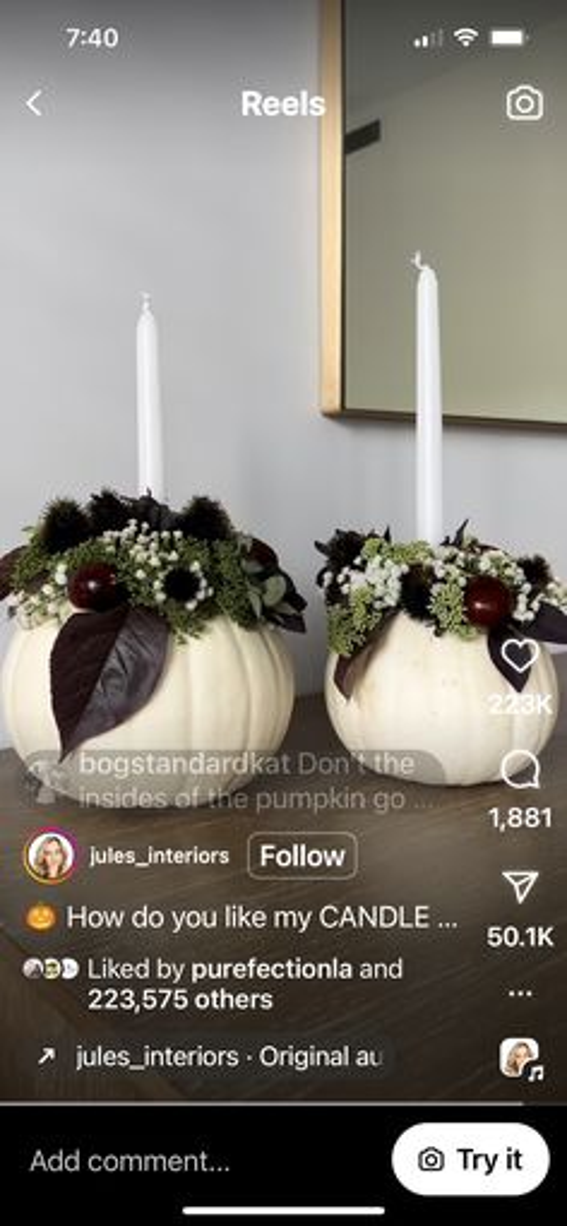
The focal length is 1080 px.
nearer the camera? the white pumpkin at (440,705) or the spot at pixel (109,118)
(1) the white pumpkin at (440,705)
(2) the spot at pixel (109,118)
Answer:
1
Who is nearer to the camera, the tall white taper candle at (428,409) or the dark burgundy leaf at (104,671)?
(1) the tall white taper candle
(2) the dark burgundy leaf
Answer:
2
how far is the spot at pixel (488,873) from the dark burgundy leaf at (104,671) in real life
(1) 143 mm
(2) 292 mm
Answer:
2
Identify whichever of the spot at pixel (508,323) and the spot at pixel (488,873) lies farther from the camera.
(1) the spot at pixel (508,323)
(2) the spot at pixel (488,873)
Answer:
1
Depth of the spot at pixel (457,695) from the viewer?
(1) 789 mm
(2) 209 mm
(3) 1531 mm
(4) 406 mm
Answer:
1
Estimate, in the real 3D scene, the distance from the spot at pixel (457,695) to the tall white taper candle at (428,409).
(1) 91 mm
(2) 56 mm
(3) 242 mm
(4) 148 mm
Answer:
3
